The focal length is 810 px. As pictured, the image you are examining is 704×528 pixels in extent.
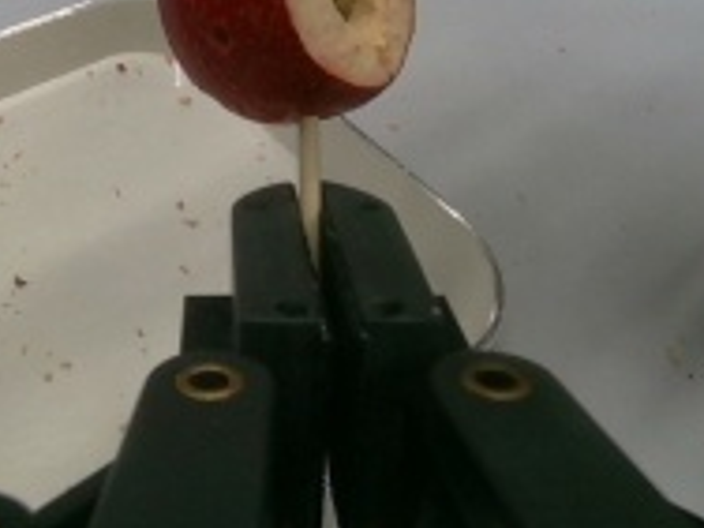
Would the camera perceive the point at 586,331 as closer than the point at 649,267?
Yes

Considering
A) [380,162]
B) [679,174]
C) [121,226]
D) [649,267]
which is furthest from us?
[679,174]

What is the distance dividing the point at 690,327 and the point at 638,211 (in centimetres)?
4.3

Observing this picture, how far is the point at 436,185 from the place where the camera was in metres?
0.25

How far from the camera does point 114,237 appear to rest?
0.20m

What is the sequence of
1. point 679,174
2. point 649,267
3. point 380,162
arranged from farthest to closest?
point 679,174
point 649,267
point 380,162

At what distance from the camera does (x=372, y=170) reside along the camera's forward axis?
22.5 centimetres

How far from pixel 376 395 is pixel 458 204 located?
178 mm

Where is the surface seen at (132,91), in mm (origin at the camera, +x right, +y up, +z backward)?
(-66, 52, -235)

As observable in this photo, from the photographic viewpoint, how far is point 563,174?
271 millimetres

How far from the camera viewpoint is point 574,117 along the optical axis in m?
0.29

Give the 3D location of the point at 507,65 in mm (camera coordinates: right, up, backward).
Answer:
(55, 72, -302)

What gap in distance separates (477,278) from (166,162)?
0.09 metres

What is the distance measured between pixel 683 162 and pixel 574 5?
0.09 metres

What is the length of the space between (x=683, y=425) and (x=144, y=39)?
185 mm

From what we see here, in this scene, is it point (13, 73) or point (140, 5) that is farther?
point (140, 5)

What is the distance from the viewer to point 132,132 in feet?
0.74

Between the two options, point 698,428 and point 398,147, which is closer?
point 698,428

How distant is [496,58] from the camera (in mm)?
303

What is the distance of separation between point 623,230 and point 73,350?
169mm

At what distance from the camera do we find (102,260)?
0.642 feet

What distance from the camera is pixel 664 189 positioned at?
0.28m

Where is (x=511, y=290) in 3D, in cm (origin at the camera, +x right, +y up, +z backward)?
(4.2, -0.7, -23.3)
